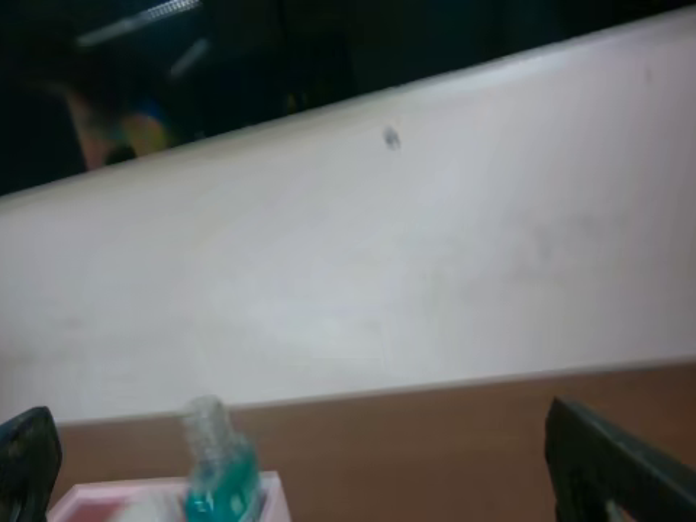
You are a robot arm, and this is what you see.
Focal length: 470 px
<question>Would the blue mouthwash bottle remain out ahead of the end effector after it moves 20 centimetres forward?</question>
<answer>No.</answer>
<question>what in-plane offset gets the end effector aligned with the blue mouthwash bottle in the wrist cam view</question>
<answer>Left: 3.9 centimetres, down: 20.0 centimetres.</answer>
